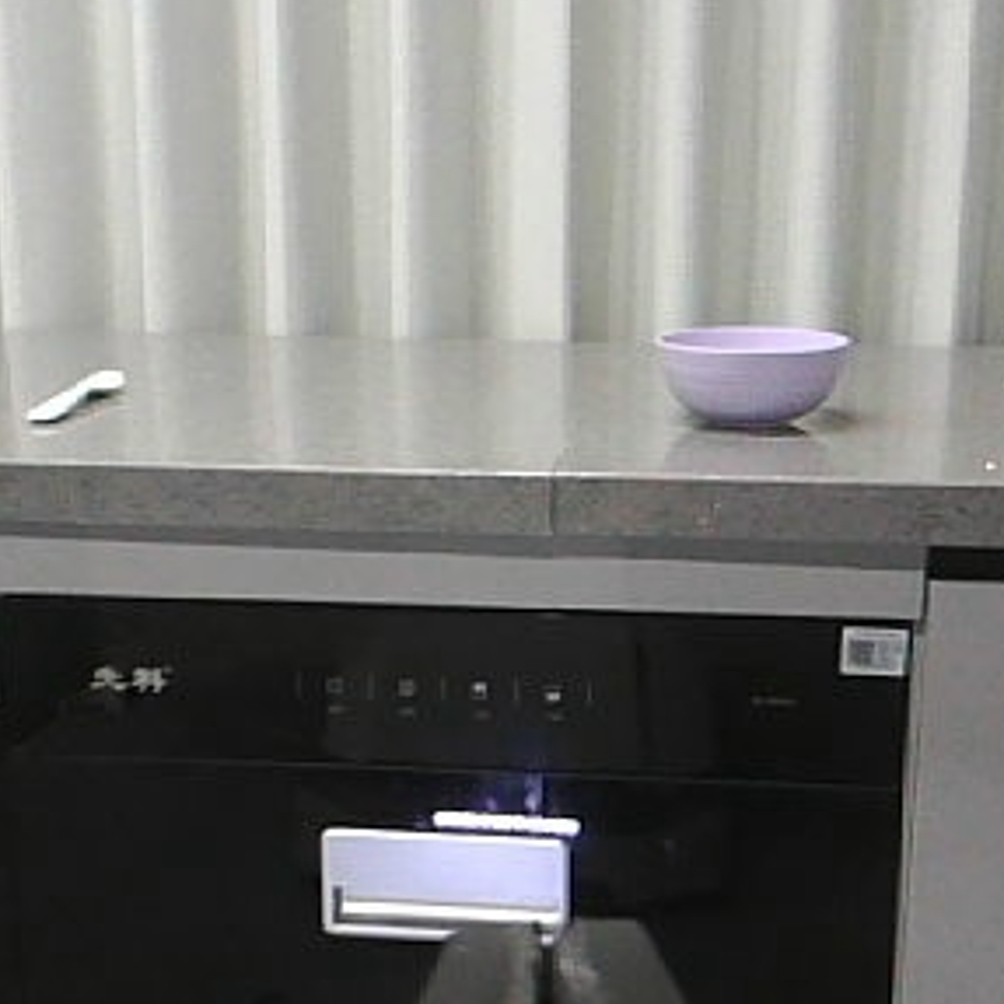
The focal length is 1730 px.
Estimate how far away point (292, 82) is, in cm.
160.7
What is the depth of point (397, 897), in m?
1.12
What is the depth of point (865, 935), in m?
1.10
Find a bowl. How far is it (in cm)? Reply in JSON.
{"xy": [743, 376], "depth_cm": 117.6}
